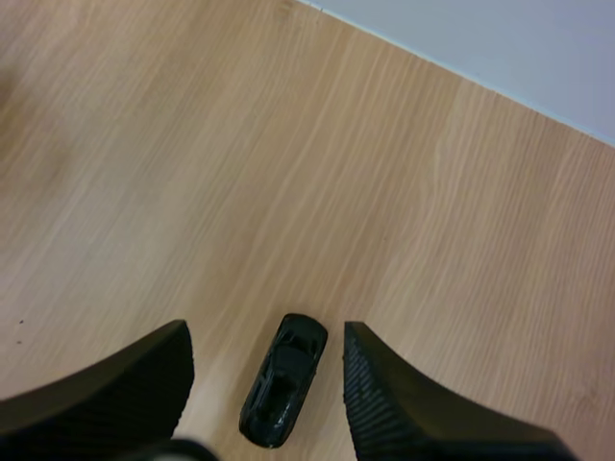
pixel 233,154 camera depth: 231 mm
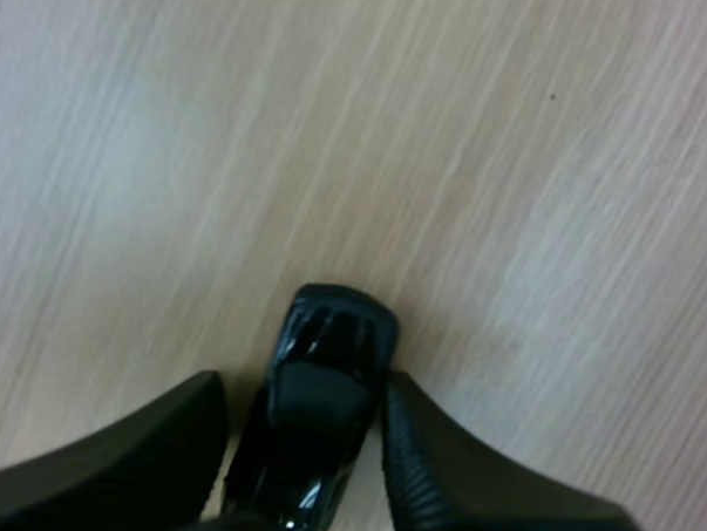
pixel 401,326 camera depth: 121 mm
